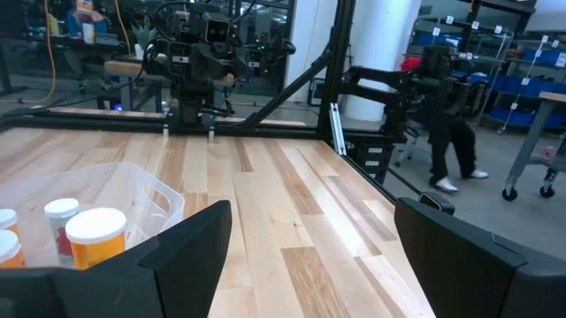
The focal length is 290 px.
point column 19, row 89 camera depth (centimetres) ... 302
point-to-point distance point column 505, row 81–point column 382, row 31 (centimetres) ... 208
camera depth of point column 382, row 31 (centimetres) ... 365
